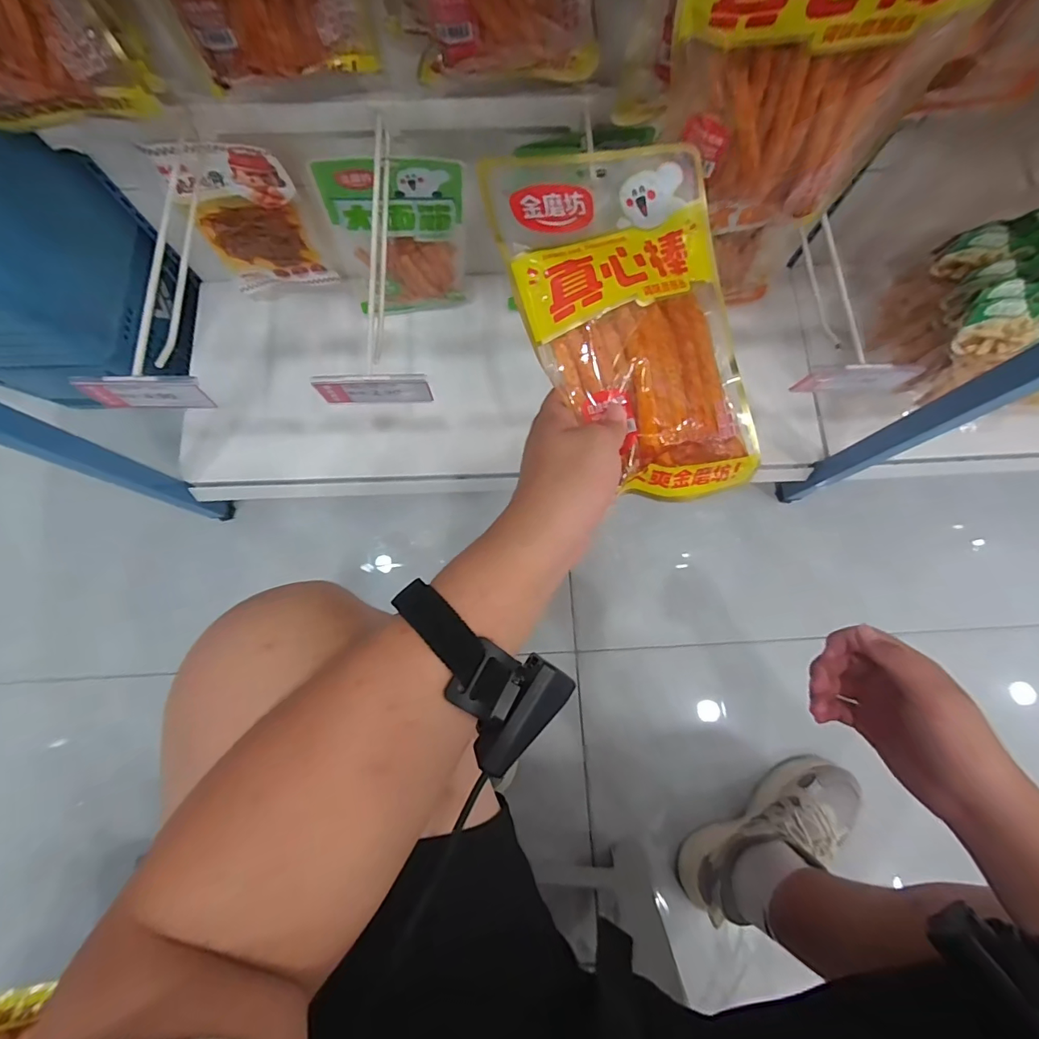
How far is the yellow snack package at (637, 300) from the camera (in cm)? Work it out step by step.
Edge pixels: (586, 153), (657, 499)
Actual span ≈ 25.3 cm
Span in pixels = √((657 - 586)² + (499 - 153)²) = 353 px
Focal length ≈ 480 px
Distance from the camera = focal length · actual span / span in pixels = 480 · 25.3 / 353 = 34.4 cm
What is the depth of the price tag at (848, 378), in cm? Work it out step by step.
Edge pixels: (802, 378), (916, 377)
Actual span ≈ 10.4 cm
Span in pixels = √((916 - 802)² + (378 - 377)²) = 114 px
Distance from the camera = focal length · actual span / span in pixels = 480 · 10.4 / 114 = 43.8 cm
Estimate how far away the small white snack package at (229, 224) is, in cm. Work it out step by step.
Edge pixels: (140, 147), (338, 278)
Actual span ≈ 30.7 cm
Span in pixels = √((338 - 140)² + (278 - 147)²) = 237 px
Distance from the camera = focal length · actual span / span in pixels = 480 · 30.7 / 237 = 62.2 cm
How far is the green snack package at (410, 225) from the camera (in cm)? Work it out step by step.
Edge pixels: (393, 158), (393, 312)
Actual span ≈ 20.5 cm
Span in pixels = 312 - 158 = 154 px
Distance from the camera = focal length · actual span / span in pixels = 480 · 20.5 / 154 = 63.9 cm
